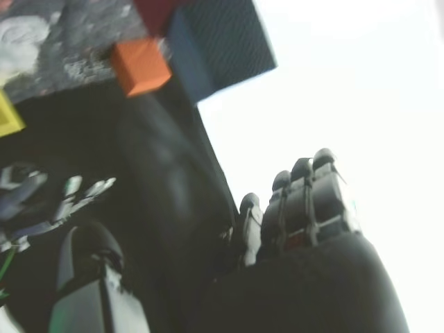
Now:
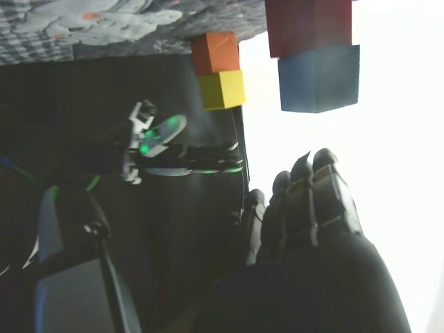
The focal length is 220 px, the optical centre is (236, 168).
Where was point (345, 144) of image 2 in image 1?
[320, 133]
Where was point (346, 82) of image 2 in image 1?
[253, 37]
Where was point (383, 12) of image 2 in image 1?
out of view
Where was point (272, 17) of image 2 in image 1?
out of view
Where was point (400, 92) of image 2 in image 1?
[367, 50]
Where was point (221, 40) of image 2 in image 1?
[138, 48]
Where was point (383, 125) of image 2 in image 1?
[358, 97]
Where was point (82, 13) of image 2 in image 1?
out of view
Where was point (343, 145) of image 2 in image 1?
[318, 134]
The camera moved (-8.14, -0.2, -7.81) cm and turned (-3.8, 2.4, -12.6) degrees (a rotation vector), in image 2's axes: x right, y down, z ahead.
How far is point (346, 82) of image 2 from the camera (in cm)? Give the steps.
In image 1: (253, 37)
Lens distortion: small
Without the rotation = (253, 37) rotated by (3.8, -2.4, 12.6) degrees = (275, 23)
Parallax in x = 275 − 346 = -71 px
Pixels from centre = 275 − 236 = 39 px
Depth = (focal length × move right − pixels from centre × move ahead) ÷ parallax = (220 × (-8.14) − 39 × (-7.81)) ÷ (-71) = (-1790.8 − (-304.59)) ÷ (-71) = -1486.21 ÷ (-71) = 20.9 cm
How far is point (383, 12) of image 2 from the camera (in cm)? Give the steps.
In image 1: out of view, so can't triangulate
Estimated depth ≈ 29.8 cm
